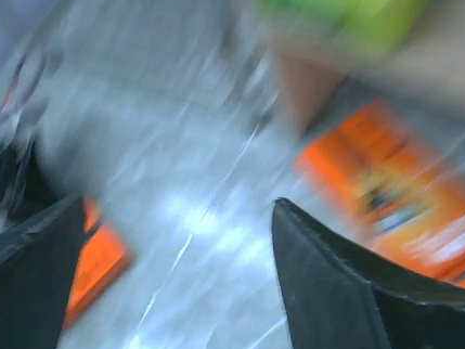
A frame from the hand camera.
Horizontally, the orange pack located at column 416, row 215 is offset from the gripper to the right.
